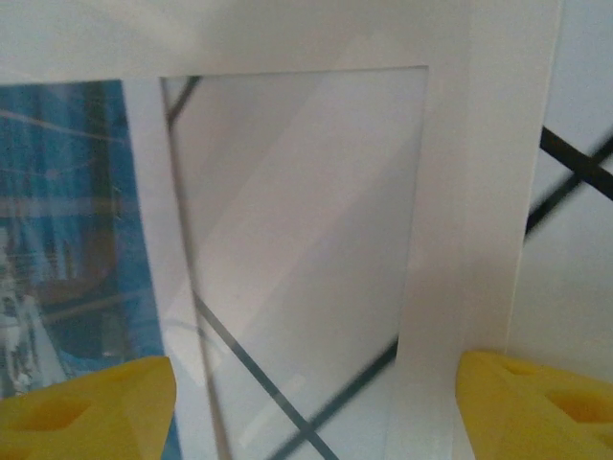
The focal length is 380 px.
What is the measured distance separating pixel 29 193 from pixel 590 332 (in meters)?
0.196

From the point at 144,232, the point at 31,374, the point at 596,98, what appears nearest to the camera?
the point at 596,98

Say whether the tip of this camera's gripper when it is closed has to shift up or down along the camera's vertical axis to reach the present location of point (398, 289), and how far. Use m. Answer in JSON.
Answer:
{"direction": "up", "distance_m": 0.020}

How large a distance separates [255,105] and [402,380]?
0.281ft

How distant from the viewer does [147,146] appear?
0.127 meters

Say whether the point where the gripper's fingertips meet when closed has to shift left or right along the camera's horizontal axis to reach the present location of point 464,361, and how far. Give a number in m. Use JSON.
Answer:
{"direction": "right", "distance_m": 0.035}

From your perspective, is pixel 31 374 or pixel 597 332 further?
pixel 31 374

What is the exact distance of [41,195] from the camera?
0.153m

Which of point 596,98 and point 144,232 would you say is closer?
point 596,98

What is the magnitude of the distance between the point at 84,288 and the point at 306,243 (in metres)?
0.098

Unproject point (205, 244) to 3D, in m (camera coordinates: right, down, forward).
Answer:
(-0.032, 0.003, 0.121)

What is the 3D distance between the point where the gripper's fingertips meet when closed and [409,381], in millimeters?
25

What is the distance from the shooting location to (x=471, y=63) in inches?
3.34

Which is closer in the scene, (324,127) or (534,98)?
(534,98)

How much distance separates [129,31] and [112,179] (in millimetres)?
51

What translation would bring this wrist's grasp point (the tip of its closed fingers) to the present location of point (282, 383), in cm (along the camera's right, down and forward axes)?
(-0.9, 1.0, 2.0)

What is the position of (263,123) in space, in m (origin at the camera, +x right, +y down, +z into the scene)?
(-0.012, -0.032, 0.108)

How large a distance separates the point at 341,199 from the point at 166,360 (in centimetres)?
5.9

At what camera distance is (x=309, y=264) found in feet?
0.347

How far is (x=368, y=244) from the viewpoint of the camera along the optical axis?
9.8 centimetres

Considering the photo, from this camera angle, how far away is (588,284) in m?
0.079

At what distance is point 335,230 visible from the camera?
102mm

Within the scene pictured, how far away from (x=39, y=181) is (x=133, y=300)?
0.221 ft

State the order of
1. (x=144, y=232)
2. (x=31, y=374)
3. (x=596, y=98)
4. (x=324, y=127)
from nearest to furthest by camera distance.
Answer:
(x=596, y=98) < (x=324, y=127) < (x=144, y=232) < (x=31, y=374)

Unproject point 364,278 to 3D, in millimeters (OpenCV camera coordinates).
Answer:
(15, 12, 100)

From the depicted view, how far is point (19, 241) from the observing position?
16.2 cm

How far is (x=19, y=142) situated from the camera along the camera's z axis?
15.6cm
